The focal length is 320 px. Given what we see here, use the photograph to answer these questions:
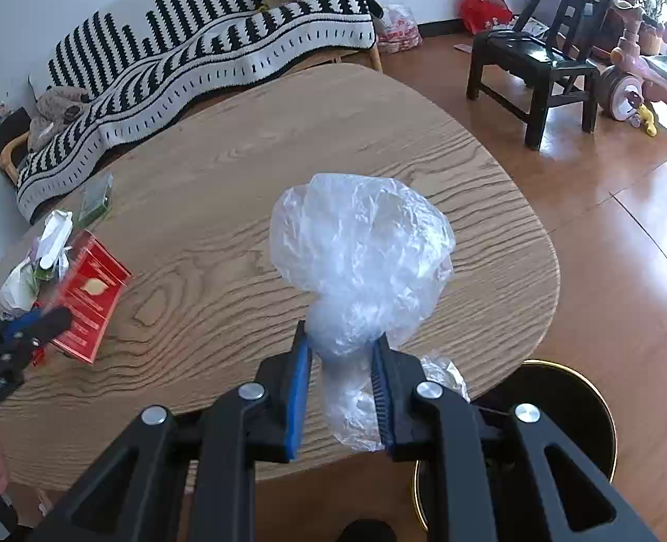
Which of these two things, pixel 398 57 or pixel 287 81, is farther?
pixel 398 57

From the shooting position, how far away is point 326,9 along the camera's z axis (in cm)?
81.0

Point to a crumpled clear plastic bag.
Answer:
(365, 251)

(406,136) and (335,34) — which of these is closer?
(406,136)

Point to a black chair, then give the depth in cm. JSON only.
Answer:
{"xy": [543, 68], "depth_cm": 64.1}

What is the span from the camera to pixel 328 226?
0.407 ft

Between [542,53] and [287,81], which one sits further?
[542,53]

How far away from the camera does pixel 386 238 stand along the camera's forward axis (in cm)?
12.2

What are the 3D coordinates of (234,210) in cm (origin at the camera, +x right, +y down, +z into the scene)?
(-9.1, -5.5, 28.0)

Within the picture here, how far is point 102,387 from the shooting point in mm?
205

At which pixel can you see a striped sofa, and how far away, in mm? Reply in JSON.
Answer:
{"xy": [214, 36], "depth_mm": 838}

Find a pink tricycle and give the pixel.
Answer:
(647, 89)

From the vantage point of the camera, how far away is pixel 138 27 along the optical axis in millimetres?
976

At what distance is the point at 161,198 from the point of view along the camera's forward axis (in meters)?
0.33

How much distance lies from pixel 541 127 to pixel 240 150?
91.8cm

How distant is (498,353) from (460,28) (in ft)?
7.61

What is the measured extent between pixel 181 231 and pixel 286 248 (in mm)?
207

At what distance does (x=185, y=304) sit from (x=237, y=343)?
0.06 meters

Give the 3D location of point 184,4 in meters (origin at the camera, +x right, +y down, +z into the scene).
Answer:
(-0.711, -1.228, 0.980)

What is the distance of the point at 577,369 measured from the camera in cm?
48.0

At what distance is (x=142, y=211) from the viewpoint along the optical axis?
33.2 centimetres
